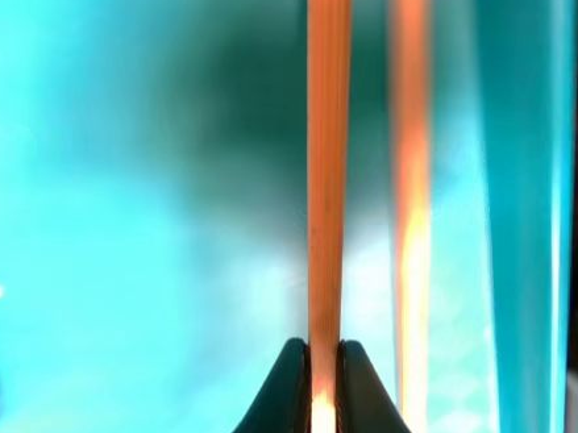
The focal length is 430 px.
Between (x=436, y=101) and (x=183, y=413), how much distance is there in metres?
0.125

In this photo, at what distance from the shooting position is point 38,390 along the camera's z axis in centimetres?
14.4

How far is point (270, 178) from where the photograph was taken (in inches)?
4.27

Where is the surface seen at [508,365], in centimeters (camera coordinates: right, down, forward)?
(6.8, 4.6, 12.7)

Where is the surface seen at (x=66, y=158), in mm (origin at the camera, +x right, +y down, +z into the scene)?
(-55, -15, 110)

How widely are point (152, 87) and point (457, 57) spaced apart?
0.236ft

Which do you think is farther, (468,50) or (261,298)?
(261,298)

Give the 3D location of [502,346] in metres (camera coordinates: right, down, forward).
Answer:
(0.065, 0.040, 0.126)

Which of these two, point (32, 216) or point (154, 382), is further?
point (154, 382)

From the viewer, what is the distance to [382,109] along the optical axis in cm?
10.2

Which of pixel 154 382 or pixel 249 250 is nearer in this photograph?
pixel 249 250

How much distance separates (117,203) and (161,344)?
0.046 meters

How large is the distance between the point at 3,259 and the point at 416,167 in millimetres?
116

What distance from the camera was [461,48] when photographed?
3.79 inches

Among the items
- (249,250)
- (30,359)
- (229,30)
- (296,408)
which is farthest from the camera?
(30,359)

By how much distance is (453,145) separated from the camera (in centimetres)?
10.3

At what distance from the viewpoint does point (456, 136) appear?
102 millimetres

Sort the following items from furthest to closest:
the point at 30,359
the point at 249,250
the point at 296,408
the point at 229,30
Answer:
the point at 30,359, the point at 249,250, the point at 229,30, the point at 296,408

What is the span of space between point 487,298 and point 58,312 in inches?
4.94

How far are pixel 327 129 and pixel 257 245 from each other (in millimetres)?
36

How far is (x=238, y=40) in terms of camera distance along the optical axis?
0.310 ft

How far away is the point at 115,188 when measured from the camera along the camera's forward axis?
0.113 meters

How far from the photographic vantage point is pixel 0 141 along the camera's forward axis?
0.360 feet
